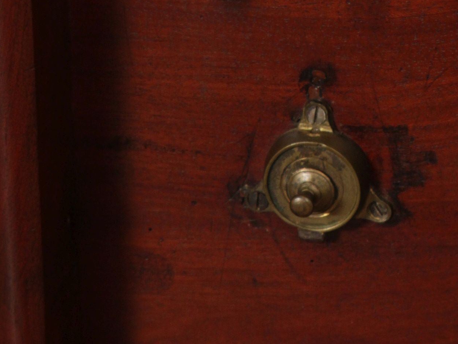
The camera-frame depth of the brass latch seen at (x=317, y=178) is 1.3 meters.
